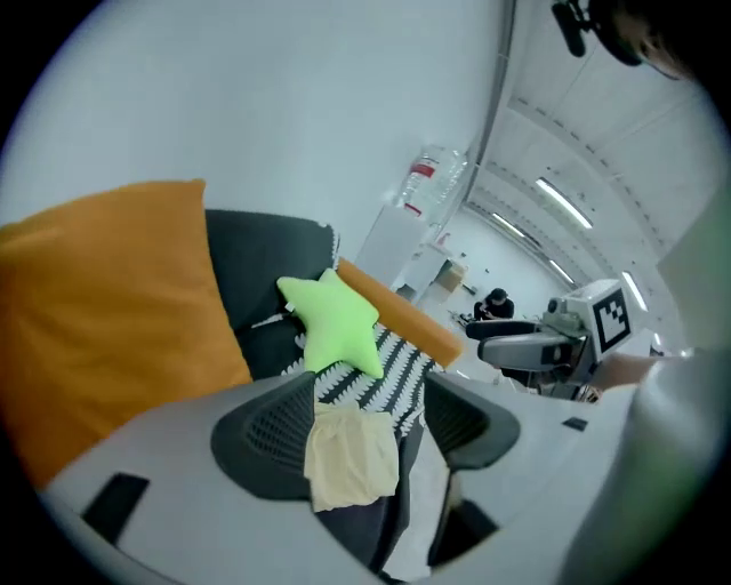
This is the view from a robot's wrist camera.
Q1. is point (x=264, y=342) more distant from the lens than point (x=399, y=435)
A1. yes

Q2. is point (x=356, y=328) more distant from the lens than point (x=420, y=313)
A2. no

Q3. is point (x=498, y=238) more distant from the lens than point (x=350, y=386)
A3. yes

